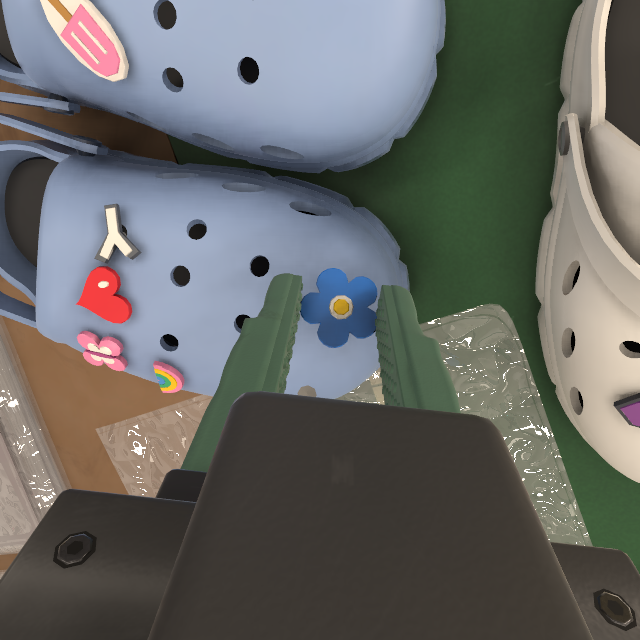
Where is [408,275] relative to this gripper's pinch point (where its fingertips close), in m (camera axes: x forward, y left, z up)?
(0.097, -0.046, 0.019)

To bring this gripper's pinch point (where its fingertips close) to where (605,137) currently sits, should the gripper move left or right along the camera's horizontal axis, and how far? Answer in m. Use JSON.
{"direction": "right", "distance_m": 0.096}

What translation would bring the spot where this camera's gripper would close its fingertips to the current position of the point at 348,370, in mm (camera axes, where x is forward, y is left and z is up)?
(52, -7, -33)

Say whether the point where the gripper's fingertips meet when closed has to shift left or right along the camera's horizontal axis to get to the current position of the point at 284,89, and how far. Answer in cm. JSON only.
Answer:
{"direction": "left", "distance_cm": 2.2}

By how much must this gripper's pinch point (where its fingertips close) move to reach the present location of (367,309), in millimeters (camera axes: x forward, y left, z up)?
(-1, -11, -4)

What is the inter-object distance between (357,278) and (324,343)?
0.028 meters

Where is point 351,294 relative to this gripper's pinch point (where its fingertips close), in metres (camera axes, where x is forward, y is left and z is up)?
(-0.001, -0.005, 0.002)

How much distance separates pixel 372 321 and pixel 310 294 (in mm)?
26

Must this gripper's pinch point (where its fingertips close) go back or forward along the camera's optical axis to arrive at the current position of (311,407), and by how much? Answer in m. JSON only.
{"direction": "back", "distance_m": 0.120}

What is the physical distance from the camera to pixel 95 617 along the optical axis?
0.048 metres

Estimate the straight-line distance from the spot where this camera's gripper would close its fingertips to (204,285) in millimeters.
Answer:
71

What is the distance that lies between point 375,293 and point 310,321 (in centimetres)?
2.7

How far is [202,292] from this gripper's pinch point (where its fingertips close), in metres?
0.072

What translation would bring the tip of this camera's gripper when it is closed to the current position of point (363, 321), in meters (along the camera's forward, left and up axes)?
(-0.002, -0.009, -0.008)

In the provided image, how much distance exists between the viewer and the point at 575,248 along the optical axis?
179 mm

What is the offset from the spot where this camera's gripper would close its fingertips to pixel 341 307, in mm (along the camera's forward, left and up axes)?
(-2, -1, -3)

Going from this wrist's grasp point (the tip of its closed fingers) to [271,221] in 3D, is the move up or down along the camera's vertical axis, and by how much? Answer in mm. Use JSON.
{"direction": "up", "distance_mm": 38}

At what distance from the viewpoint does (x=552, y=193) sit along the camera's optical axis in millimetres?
212

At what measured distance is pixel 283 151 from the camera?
0.708 ft

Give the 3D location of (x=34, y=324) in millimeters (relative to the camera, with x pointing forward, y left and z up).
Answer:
(277, 181, -3)
